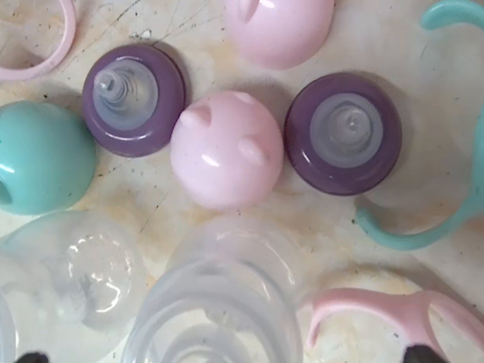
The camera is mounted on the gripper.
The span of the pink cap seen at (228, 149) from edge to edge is 6.2 cm.
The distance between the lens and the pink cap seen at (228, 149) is 22.1 cm.
